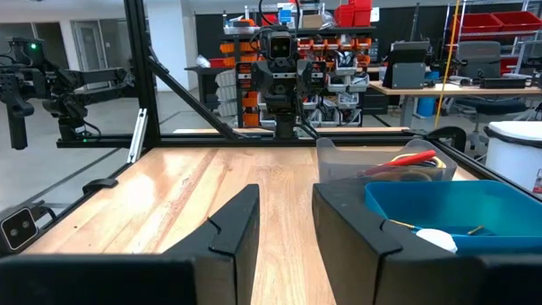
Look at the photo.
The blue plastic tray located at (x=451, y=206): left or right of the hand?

right

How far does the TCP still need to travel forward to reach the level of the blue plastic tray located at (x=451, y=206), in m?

approx. 0.253 m

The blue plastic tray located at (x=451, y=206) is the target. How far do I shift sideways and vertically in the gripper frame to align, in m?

right by 0.263 m, down by 0.167 m

